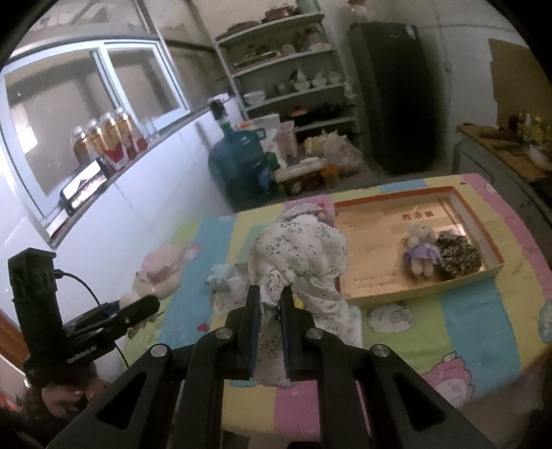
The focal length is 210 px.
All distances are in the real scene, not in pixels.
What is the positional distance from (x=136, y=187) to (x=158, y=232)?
157mm

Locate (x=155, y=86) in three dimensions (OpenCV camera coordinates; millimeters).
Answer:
(-606, -782, 782)

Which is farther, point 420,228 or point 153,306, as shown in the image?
point 420,228

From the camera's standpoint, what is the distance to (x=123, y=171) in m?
0.48

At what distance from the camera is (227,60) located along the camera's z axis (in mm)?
1398

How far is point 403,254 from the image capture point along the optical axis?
0.32 metres

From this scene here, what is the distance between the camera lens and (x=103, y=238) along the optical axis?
398 millimetres

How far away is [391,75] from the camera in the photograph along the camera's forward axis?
1.14 m

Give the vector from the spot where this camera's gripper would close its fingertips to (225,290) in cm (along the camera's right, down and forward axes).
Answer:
(-8.9, 6.8, 26.3)

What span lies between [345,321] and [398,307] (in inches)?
7.56

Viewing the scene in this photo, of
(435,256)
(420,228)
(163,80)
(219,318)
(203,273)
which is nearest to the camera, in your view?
(435,256)

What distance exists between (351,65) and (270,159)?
1.38 m

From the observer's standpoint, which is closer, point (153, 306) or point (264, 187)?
point (153, 306)

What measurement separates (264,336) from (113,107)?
89.0 centimetres

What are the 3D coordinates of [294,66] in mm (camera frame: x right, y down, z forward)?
(219, -1643, 1570)

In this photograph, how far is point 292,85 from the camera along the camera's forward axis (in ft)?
5.10

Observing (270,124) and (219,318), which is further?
(270,124)

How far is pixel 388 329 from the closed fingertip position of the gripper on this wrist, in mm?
217

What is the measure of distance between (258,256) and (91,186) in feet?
1.68

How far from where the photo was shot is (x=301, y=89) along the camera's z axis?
5.014ft

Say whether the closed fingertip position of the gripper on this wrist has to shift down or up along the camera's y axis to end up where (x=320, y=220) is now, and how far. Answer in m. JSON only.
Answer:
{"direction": "up", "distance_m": 0.065}

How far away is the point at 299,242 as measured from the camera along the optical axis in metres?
0.13

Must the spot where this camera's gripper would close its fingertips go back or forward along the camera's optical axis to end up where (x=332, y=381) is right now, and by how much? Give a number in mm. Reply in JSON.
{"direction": "back", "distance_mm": 79}

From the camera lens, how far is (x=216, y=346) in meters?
0.07

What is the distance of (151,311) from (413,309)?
1.078 ft

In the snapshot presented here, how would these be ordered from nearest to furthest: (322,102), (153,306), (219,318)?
(153,306), (219,318), (322,102)

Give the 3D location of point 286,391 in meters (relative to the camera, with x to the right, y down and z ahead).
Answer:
(0.020, 0.208, 0.229)
